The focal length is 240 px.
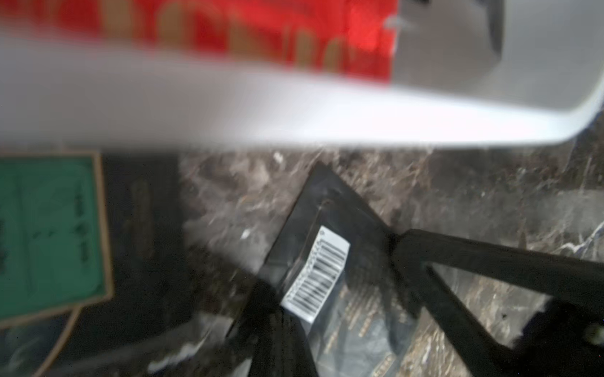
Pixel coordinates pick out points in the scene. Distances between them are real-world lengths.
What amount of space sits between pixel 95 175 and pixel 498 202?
233 mm

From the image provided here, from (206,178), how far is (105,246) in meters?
0.03

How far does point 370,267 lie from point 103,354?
0.11 m

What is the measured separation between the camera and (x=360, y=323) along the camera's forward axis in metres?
0.12

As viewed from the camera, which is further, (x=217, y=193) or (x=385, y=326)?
(x=385, y=326)

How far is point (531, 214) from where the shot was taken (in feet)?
0.71

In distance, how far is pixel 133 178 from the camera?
0.219 feet

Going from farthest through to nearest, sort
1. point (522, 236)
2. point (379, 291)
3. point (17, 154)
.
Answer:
point (522, 236) → point (379, 291) → point (17, 154)

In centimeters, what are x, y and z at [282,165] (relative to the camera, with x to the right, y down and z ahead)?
(-0.8, -0.8, 9.4)

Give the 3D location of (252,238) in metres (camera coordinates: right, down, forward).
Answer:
(-0.019, 0.018, 0.090)

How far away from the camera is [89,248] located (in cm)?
6.0

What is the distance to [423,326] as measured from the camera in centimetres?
14.9

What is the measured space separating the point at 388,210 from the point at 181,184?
0.10 metres

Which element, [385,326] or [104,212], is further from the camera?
[385,326]

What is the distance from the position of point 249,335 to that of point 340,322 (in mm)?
45

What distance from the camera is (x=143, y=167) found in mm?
68

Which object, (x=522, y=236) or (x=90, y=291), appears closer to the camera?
(x=90, y=291)

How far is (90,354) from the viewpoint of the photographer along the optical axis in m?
0.06

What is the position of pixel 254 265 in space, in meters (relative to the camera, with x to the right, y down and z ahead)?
(-0.018, 0.027, 0.091)

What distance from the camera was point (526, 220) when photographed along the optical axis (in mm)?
211

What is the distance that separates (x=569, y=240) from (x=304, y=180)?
32.4 cm

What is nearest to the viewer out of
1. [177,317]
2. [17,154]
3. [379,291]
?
[17,154]

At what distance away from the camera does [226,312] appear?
3.41 inches
